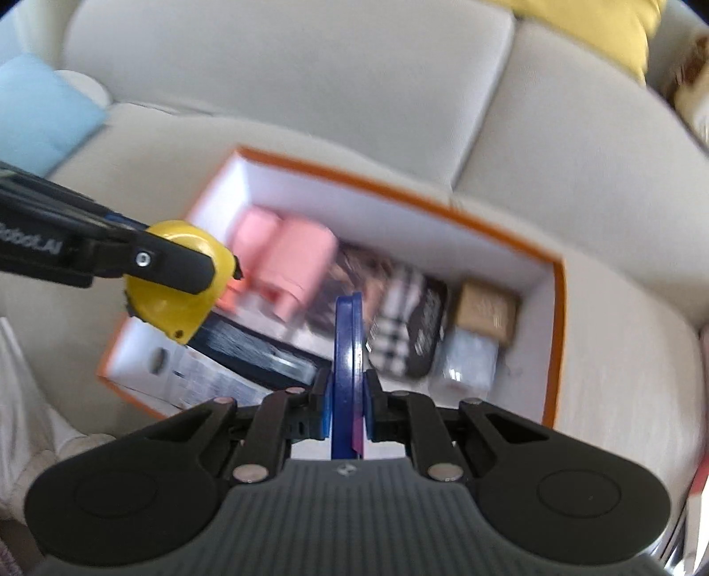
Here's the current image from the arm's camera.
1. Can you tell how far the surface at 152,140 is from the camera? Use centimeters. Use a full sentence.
The surface at 152,140 has a depth from the camera of 36.5 cm.
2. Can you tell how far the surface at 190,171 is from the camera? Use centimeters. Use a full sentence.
The surface at 190,171 has a depth from the camera of 34.3 cm.
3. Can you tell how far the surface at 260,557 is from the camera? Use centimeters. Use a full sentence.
The surface at 260,557 has a depth from the camera of 3.6 cm.
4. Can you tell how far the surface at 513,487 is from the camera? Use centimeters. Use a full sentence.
The surface at 513,487 has a depth from the camera of 5.1 cm.
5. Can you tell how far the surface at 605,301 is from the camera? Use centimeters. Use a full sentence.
The surface at 605,301 has a depth from the camera of 35.2 cm.
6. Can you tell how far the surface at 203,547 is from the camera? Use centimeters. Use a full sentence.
The surface at 203,547 has a depth from the camera of 3.6 cm.
